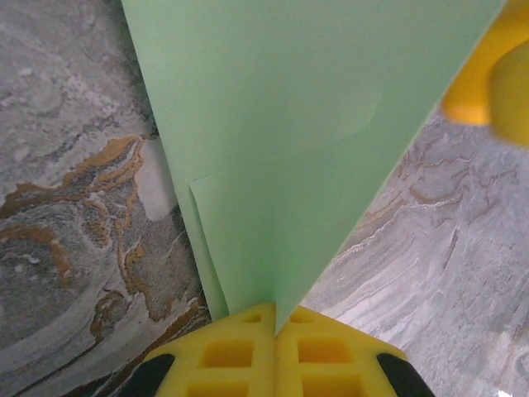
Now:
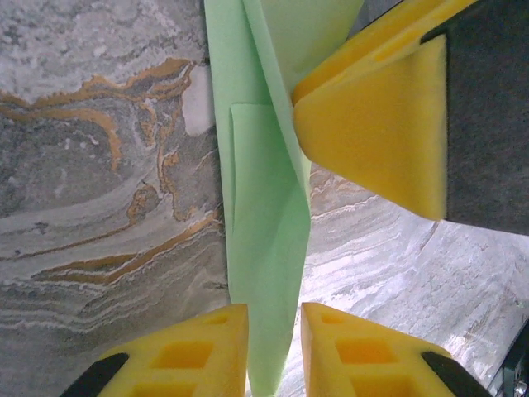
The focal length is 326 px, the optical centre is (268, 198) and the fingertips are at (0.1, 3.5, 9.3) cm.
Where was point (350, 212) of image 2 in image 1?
[358, 252]
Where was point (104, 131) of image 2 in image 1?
[44, 245]
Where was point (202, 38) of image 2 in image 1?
[148, 107]
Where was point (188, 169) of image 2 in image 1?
[158, 260]
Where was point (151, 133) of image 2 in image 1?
[104, 231]
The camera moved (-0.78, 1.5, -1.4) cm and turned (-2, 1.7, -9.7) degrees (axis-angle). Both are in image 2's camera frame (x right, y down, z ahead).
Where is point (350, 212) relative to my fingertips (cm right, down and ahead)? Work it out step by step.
Same point in image 1: (358, 252)
Lens distortion: small
Corrected for the turn = (358, 252) rotated by (2, -1.7, 9.7) degrees = (338, 253)
Parallax in y = 253 − 212 = 41 px
Pixels from centre = 253 − 198 = 55 px
Depth = (focal length × move down − pixels from centre × move ahead) ÷ parallax = (326 × 1.5 − 55 × (-1.4)) ÷ 41 = (489 − (-77)) ÷ 41 = 566 ÷ 41 = 13.8 cm
Right of the camera = (x − centre x) × depth ÷ focal length = (350 − 268) × 13.8 ÷ 326 = 3.5 cm
Down from the camera = (y − centre y) × depth ÷ focal length = (212 − 198) × 13.8 ÷ 326 = 0.6 cm
From the fingertips = (right, down, depth) − fingertips = (3.5, 0.6, 13.8) − (0.1, 3.5, 9.3) = (3.4, -2.9, 4.5) cm
Between the fingers? no
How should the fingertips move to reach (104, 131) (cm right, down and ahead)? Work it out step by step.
Same point in image 1: (44, 245)
Lens distortion: small
Corrected for the turn = (44, 245) rotated by (2, -1.7, 9.7) degrees = (26, 194)
Parallax in x = 26 − 104 = -78 px
Pixels from centre = 26 − 268 = -242 px
Depth = (focal length × move right − pixels from centre × move ahead) ÷ parallax = (326 × (-0.78) − (-242) × (-1.4)) ÷ (-78) = (-254.28 − 338.8) ÷ (-78) = -593.08 ÷ (-78) = 7.6 cm
Right of the camera = (x − centre x) × depth ÷ focal length = (104 − 268) × 7.6 ÷ 326 = -3.8 cm
Down from the camera = (y − centre y) × depth ÷ focal length = (131 − 198) × 7.6 ÷ 326 = -1.6 cm
From the fingertips = (right, down, depth) − fingertips = (-3.8, -1.6, 7.6) − (0.1, 3.5, 9.3) = (-3.9, -5.1, -1.7) cm
Between the fingers? no
